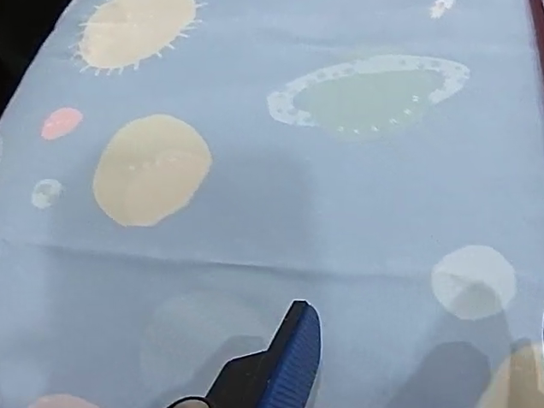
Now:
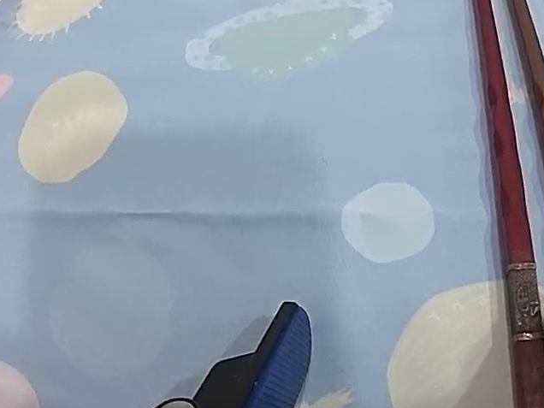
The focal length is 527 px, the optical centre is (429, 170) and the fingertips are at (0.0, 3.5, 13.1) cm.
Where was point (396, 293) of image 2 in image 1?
[481, 346]
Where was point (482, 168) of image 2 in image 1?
out of view
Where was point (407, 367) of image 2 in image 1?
out of view
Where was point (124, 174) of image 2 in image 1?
[210, 223]
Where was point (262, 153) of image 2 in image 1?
[352, 212]
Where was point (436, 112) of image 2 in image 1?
[513, 180]
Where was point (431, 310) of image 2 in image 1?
[514, 363]
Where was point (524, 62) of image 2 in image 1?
out of view
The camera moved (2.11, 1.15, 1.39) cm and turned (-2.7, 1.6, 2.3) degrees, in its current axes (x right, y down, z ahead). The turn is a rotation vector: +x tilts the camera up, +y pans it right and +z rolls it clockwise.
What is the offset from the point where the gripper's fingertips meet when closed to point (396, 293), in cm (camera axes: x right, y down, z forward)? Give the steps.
Same point in image 1: (481, 346)
Lens distortion: small
With the camera's turn undone = (481, 346) rotated by (2.7, -1.6, -2.3) degrees = (472, 317)
Parallax in x = 472 - 396 = 76 px
Pixels from centre = 472 - 429 = 43 px
Depth = (focal length * move right - pixels from centre * move ahead) / parallax = (527 * 2.11 - 43 * 1.39) / 76 = (1111.97 - 59.77) / 76 = 1052.2 / 76 = 13.8 cm
Right of the camera = (x - centre x) * depth / focal length = (396 - 429) * 13.8 / 527 = -0.9 cm
Down from the camera = (y - centre y) * depth / focal length = (293 - 170) * 13.8 / 527 = 3.2 cm
From the fingertips = (right, down, depth) - fingertips = (-0.9, 3.2, 13.8) - (0.0, 3.5, 13.1) = (-0.9, -0.3, 0.7) cm
Between the fingers? maybe
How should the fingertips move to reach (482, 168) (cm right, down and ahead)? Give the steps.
Same point in image 1: out of view, so can't triangulate
Depth ~ 15.0 cm
Right of the camera = (x - centre x) * depth / focal length = (482 - 429) * 15.0 / 527 = 1.5 cm
Down from the camera = (y - centre y) * depth / focal length = (168 - 170) * 15.0 / 527 = -0.1 cm
From the fingertips = (right, down, depth) - fingertips = (1.5, -0.1, 15.0) - (0.0, 3.5, 13.1) = (1.5, -3.6, 1.9) cm
Between the fingers? no
